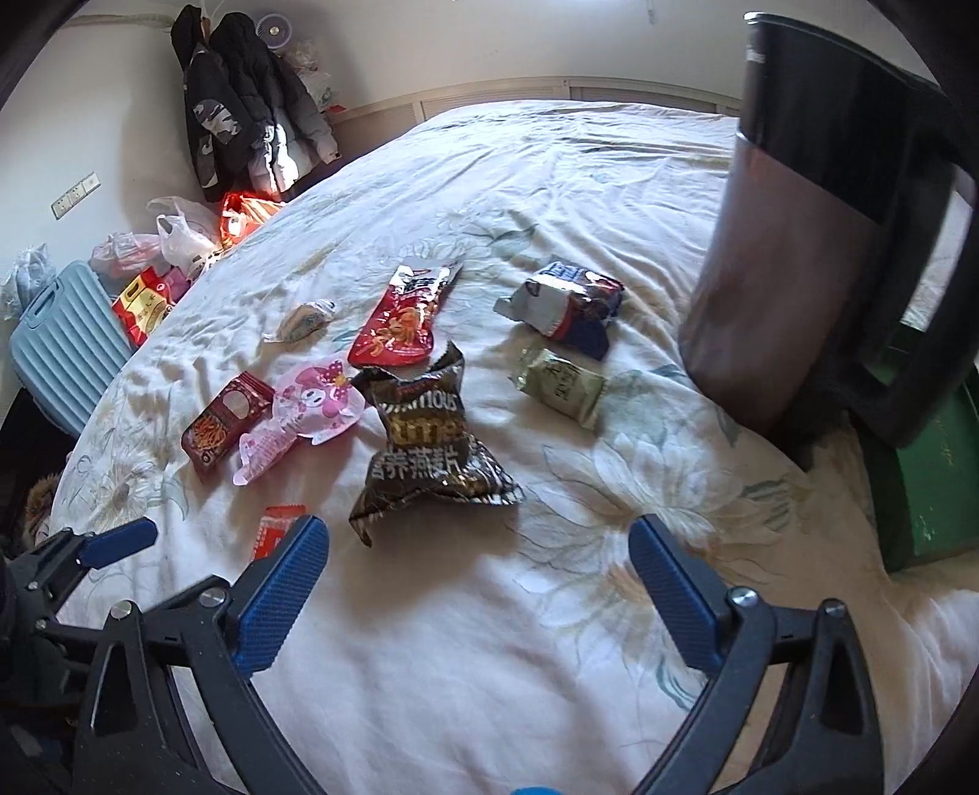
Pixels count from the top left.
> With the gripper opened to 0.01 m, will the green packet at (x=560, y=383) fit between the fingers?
No.
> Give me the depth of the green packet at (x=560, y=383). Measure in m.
0.20 m.
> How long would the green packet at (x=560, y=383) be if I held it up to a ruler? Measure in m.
0.04 m.
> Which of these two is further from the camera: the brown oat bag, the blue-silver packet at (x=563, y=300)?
The blue-silver packet.
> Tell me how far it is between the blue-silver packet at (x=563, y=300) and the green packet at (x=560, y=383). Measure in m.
0.06 m.
